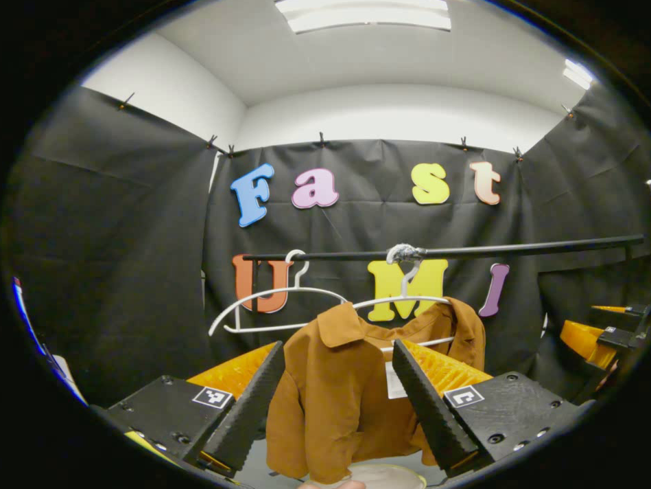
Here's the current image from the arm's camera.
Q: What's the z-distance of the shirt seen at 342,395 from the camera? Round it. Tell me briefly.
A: In this image, the depth of the shirt seen at 342,395 is roughly 26 centimeters.
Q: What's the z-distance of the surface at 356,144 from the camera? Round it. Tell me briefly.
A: In this image, the depth of the surface at 356,144 is roughly 104 centimeters.
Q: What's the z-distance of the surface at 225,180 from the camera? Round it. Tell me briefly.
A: In this image, the depth of the surface at 225,180 is roughly 111 centimeters.
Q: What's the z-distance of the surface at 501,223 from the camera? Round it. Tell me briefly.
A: In this image, the depth of the surface at 501,223 is roughly 77 centimeters.
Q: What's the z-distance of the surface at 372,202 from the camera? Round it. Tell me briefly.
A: In this image, the depth of the surface at 372,202 is roughly 94 centimeters.
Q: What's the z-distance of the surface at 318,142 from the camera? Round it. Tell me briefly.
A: In this image, the depth of the surface at 318,142 is roughly 110 centimeters.
